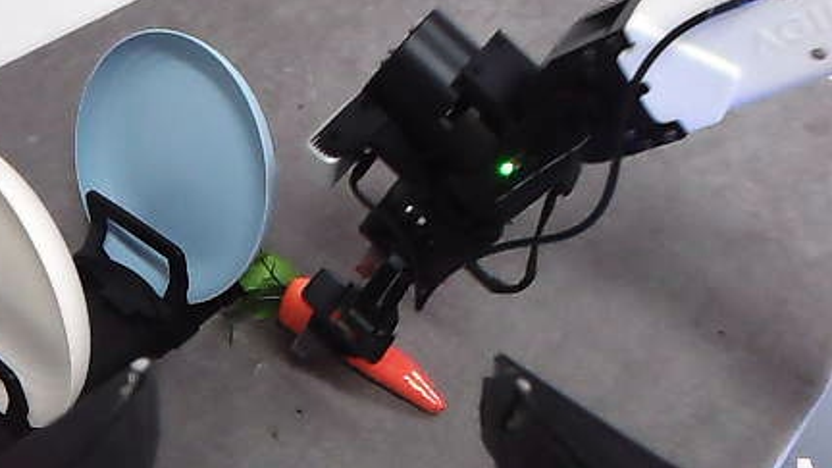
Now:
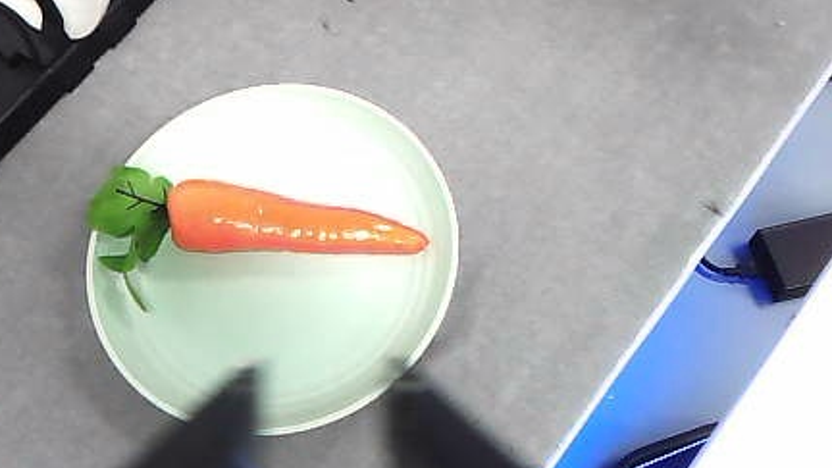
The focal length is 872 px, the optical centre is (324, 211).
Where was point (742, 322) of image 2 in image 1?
out of view
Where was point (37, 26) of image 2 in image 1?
[2, 410]
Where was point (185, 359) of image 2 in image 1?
out of view
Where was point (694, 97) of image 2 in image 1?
out of view
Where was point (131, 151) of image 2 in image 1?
out of view
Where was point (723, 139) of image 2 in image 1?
out of view
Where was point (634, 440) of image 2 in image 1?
out of view
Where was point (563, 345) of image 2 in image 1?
out of view
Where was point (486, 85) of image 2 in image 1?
out of view
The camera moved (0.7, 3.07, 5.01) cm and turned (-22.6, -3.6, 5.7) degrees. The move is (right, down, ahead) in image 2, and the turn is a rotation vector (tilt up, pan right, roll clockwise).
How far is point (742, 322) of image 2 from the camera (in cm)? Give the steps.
Match in image 1: out of view, so can't triangulate
Depth ≈ 122.6 cm
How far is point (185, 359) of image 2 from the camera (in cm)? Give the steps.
Match in image 1: out of view, so can't triangulate
Depth ≈ 46.8 cm
